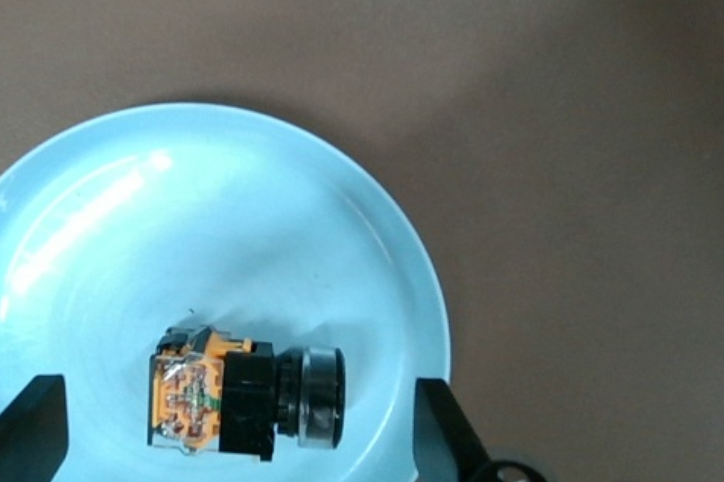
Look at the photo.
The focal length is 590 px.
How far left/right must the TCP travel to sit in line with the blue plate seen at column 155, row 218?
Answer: Left by 3.4 centimeters
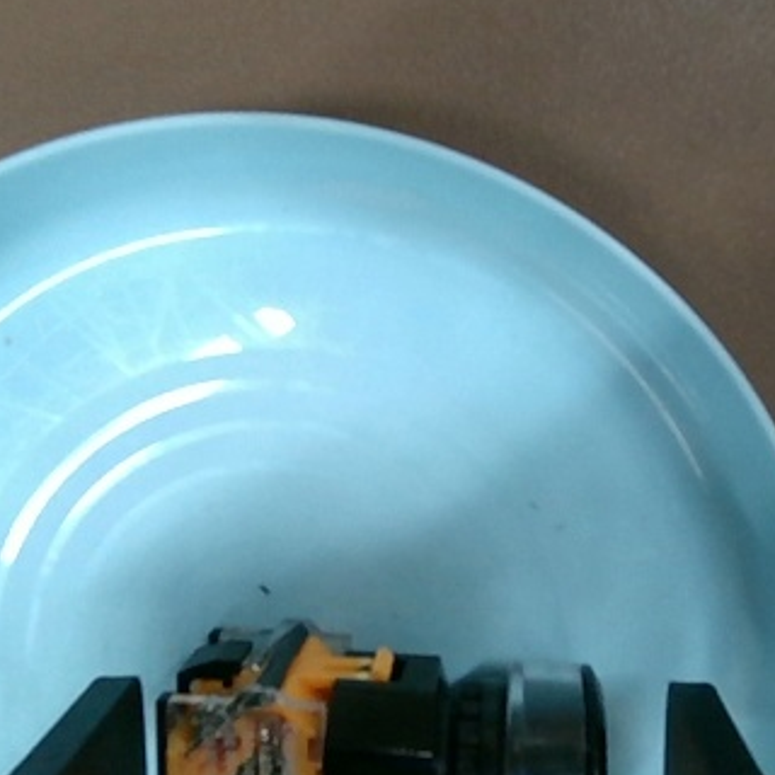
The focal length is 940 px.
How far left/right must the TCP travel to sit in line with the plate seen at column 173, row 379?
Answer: Left by 3.7 centimeters
